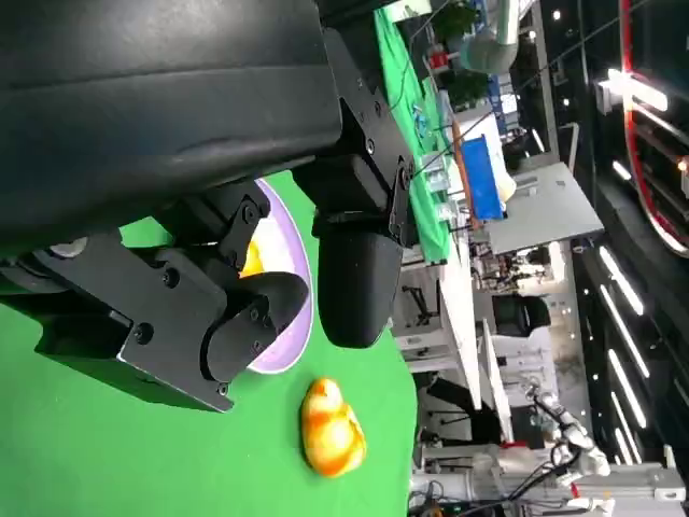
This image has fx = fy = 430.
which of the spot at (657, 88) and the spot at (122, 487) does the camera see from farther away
the spot at (657, 88)
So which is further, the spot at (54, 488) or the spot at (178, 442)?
the spot at (178, 442)
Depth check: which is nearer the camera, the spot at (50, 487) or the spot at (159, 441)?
the spot at (50, 487)
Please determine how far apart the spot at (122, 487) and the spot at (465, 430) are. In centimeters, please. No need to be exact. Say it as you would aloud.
three hundred twenty centimetres
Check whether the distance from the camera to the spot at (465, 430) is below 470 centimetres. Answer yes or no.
yes
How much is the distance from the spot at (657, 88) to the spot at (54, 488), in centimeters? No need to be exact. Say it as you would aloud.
five hundred forty-seven centimetres
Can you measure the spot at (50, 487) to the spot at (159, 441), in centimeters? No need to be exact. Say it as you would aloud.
seven centimetres
